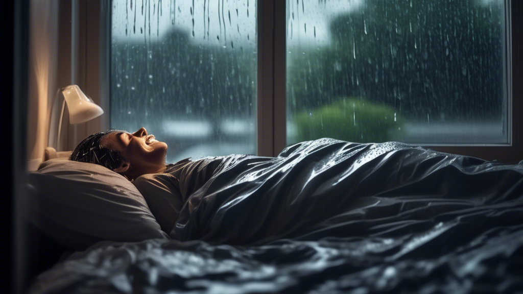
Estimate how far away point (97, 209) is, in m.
0.81
